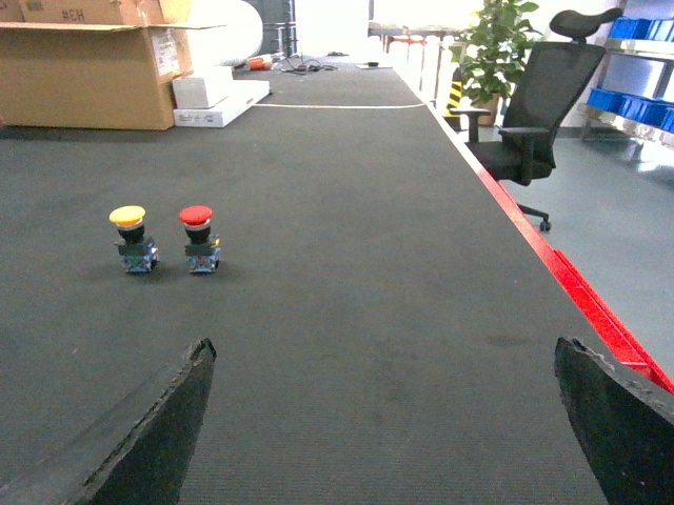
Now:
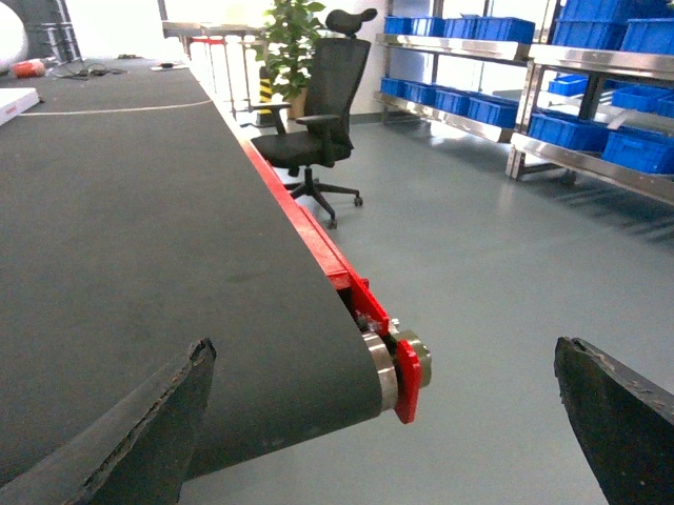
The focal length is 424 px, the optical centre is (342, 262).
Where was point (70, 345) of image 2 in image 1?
[322, 386]
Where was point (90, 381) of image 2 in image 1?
[348, 445]
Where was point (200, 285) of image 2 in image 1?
[454, 339]
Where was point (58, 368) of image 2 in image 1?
[313, 415]
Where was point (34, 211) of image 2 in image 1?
[272, 207]
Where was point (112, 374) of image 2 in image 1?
[371, 443]
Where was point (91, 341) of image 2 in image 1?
[342, 386]
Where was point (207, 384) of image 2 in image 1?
on the gripper
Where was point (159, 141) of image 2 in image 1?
[378, 144]
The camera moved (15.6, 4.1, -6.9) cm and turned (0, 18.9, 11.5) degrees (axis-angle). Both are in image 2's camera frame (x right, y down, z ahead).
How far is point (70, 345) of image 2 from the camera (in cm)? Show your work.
In image 1: (322, 386)
Lens distortion: small
Without the rotation = (322, 386) rotated by (0, -18.9, -11.5) degrees = (203, 410)
Shift in x = 203 − 70 = 133 px
Pixels from centre = 203 − 342 = -139 px
Depth = (focal length × move right − pixels from centre × move ahead) ÷ shift = (424 × 15.6 − (-139) × (-6.9)) ÷ 133 = (6614.4 − 959.1) ÷ 133 = 5655.3 ÷ 133 = 42.5 cm
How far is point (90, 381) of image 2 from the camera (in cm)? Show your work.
In image 1: (348, 445)
Lens distortion: small
Without the rotation = (348, 445) rotated by (0, -18.9, -11.5) degrees = (244, 461)
Shift in x = 244 − 90 = 154 px
Pixels from centre = 244 − 342 = -98 px
Depth = (focal length × move right − pixels from centre × move ahead) ÷ shift = (424 × 15.6 − (-98) × (-6.9)) ÷ 154 = (6614.4 − 676.2) ÷ 154 = 5938.2 ÷ 154 = 38.6 cm
